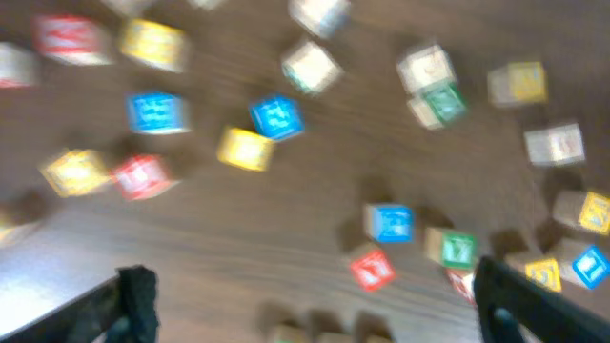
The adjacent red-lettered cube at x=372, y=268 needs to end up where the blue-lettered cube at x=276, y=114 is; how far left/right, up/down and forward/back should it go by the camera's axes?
Left: 0.085 meters, up: 0.137 meters, back: 0.008 meters.
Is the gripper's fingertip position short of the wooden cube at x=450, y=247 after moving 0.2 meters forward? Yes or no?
No.
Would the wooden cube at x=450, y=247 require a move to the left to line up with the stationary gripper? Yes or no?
Yes.
